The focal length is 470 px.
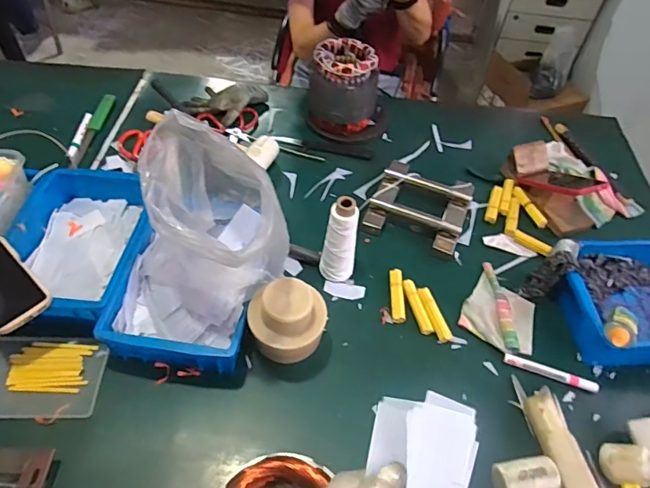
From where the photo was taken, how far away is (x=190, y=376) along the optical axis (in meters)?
0.710

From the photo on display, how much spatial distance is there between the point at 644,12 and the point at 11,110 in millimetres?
2380

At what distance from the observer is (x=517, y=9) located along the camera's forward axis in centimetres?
229.1

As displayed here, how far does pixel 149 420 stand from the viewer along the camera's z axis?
67.4 cm

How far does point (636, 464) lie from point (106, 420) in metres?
0.718

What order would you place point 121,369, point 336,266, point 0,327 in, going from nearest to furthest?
point 0,327 → point 121,369 → point 336,266

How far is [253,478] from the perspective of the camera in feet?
1.559

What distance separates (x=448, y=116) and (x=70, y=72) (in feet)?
3.042

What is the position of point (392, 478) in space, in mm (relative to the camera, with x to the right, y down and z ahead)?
(51, 176, 353)

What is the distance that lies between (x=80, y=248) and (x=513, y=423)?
0.752 meters

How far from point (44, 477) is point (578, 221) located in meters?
1.003

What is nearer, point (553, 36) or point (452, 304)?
point (452, 304)

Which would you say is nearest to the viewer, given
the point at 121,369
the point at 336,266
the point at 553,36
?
the point at 121,369

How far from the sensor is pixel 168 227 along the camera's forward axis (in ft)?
1.895

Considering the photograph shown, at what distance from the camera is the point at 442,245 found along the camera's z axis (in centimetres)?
86.8

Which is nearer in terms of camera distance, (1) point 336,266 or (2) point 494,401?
(2) point 494,401

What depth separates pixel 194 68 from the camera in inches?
104.26

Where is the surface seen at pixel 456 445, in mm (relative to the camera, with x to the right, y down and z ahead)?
(104, 159, 371)

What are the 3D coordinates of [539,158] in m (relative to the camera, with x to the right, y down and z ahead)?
(0.459, -0.183, 1.009)

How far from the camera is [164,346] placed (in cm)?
65.9

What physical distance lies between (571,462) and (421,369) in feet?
0.756

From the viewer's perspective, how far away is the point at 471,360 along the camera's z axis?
75.7 centimetres
